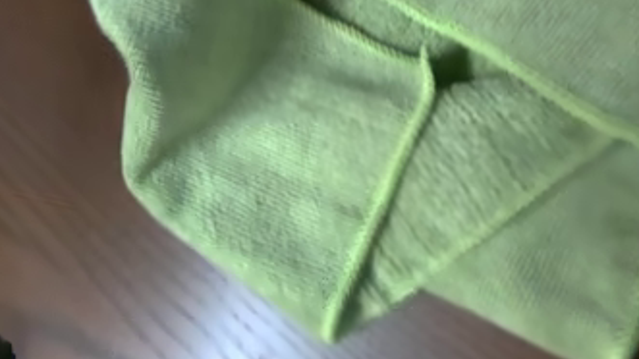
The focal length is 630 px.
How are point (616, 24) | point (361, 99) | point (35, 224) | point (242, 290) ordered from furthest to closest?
point (35, 224) > point (242, 290) > point (361, 99) > point (616, 24)

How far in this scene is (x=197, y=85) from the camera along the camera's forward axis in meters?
0.209

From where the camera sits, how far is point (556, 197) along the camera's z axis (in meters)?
0.193

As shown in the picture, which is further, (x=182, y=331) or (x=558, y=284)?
(x=182, y=331)

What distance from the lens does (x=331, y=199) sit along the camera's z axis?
21.5 centimetres

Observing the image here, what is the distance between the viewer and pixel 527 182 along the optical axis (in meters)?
0.191

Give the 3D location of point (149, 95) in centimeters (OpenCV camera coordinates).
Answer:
(-5.3, -2.6, 19.4)

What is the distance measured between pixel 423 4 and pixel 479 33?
0.072 feet

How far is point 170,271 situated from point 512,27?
0.165 metres

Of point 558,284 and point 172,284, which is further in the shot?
point 172,284

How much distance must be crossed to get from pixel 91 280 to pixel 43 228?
0.119 feet

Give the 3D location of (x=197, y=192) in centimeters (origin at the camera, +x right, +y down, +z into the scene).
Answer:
(-4.4, 0.4, 22.7)

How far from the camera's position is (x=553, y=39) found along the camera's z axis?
0.186 m

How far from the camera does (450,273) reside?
0.671ft

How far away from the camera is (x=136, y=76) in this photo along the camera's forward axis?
0.618ft

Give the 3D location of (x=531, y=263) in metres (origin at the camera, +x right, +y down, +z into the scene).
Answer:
(0.066, 0.026, 0.195)

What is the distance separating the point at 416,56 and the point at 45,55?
0.179m

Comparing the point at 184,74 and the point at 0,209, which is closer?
the point at 184,74

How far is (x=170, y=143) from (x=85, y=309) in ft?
0.339

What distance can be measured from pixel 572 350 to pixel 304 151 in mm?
106

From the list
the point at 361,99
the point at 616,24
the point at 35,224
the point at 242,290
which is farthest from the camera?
the point at 35,224

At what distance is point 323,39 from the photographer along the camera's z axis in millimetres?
231

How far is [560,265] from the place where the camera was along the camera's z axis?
0.631 feet
